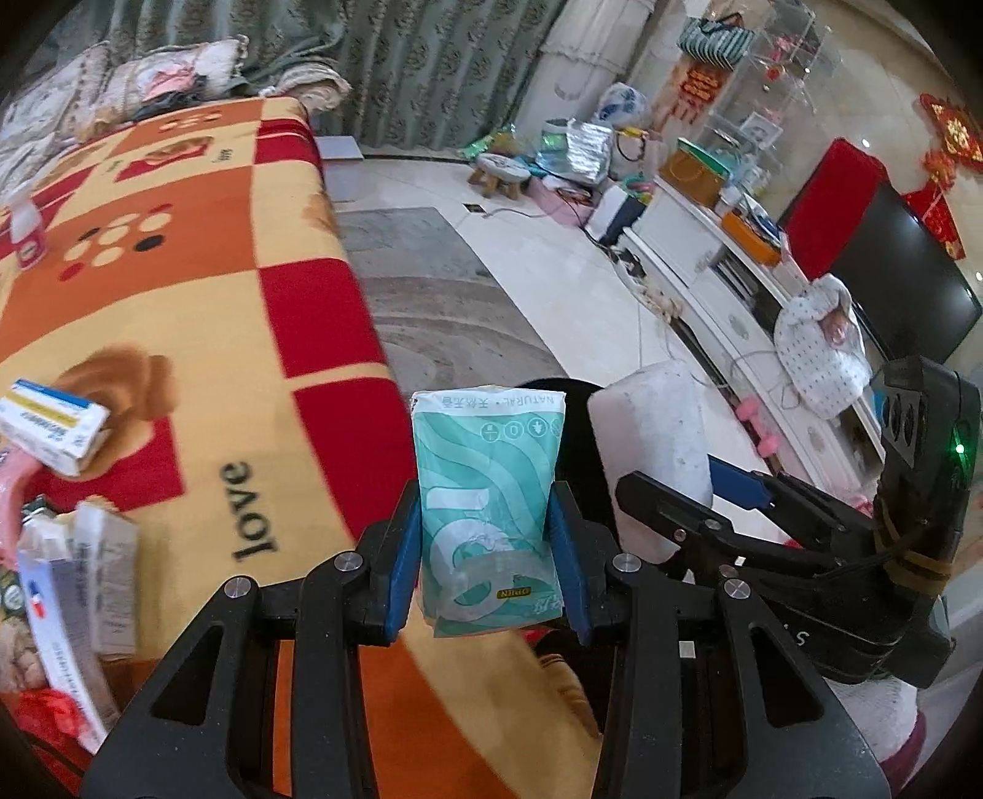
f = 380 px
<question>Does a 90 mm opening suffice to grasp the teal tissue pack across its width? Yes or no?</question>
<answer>yes</answer>
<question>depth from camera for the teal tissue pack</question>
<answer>around 105 mm</answer>
